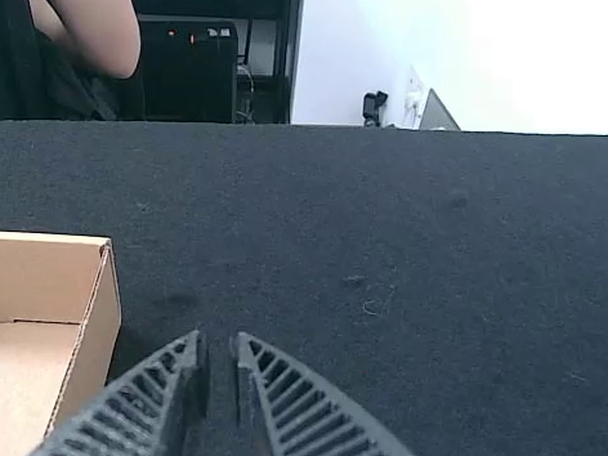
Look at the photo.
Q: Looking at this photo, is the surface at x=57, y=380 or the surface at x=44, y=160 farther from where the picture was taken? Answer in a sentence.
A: It's the surface at x=44, y=160.
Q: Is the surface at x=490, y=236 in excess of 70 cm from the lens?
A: no
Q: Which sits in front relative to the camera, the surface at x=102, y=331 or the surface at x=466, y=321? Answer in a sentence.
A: The surface at x=102, y=331 is the nearer one.
